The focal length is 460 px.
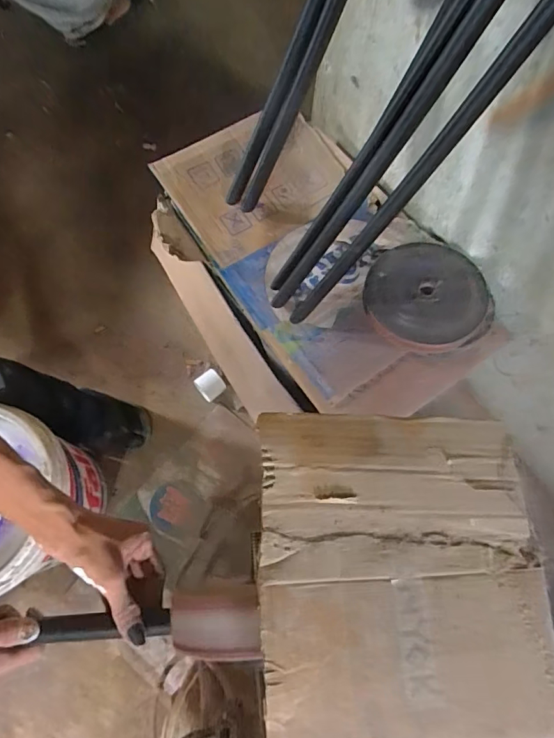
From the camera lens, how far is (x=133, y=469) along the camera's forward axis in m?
1.080

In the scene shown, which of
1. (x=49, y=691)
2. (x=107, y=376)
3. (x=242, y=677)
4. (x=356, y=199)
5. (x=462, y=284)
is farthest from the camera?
(x=107, y=376)

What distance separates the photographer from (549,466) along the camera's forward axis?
3.193ft

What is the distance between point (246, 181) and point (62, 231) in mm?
730

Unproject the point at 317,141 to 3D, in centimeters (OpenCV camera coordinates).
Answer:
(8.4, -49.5, 97.5)

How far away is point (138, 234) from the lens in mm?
1274

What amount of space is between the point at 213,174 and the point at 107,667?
3.383ft

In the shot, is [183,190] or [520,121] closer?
[520,121]

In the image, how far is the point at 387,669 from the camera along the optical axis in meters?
0.314

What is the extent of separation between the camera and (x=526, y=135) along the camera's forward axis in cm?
65.3

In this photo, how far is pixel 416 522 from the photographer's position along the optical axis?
0.352 meters

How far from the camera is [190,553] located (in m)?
1.020

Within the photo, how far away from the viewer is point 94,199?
4.392ft

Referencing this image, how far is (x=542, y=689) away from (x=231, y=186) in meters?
0.833

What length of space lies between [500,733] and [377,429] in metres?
0.203

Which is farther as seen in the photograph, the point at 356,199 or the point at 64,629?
the point at 356,199

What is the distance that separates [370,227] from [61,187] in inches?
44.02

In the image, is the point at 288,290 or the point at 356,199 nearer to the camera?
the point at 356,199

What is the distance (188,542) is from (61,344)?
2.010 feet

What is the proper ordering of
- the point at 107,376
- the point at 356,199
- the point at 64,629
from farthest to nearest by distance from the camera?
the point at 107,376, the point at 356,199, the point at 64,629

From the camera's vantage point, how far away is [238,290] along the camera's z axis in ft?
2.729

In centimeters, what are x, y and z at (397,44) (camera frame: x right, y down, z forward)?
(19.9, -54.5, 75.5)

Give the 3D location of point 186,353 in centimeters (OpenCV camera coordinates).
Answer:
(-23.7, -4.5, 116.9)
